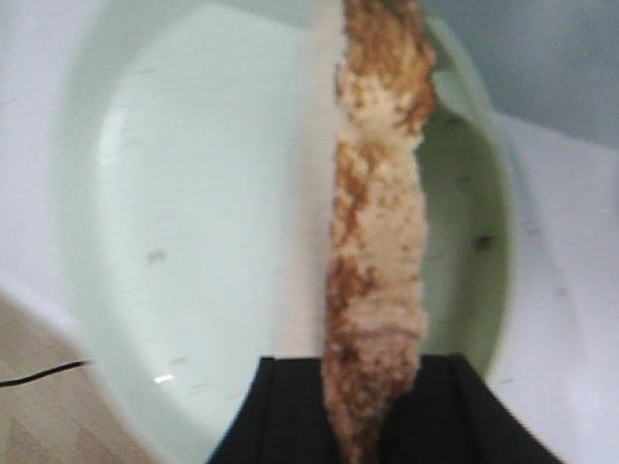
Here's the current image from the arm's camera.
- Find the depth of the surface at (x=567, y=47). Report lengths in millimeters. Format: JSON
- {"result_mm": 166}
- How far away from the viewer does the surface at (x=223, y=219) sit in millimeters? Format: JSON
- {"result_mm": 240}
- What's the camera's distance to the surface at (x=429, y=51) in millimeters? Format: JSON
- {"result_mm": 92}
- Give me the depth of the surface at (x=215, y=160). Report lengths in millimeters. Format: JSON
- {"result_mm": 239}
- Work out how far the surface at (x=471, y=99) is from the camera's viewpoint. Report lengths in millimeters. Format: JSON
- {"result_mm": 171}
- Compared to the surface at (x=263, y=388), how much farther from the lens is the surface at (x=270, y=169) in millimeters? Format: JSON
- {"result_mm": 127}
